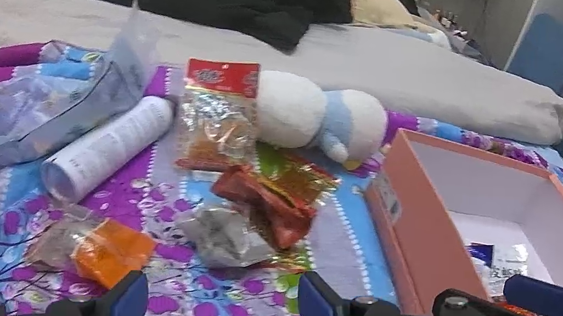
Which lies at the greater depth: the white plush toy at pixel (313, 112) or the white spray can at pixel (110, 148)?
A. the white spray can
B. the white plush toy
B
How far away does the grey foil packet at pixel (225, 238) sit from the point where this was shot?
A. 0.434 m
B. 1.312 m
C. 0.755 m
A
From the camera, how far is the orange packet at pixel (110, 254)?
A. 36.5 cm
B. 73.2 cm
A
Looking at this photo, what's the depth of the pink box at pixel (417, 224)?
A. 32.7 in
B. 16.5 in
B
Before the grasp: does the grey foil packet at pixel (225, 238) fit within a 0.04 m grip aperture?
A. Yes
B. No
B
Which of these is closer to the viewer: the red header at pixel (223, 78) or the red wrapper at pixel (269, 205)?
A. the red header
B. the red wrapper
B
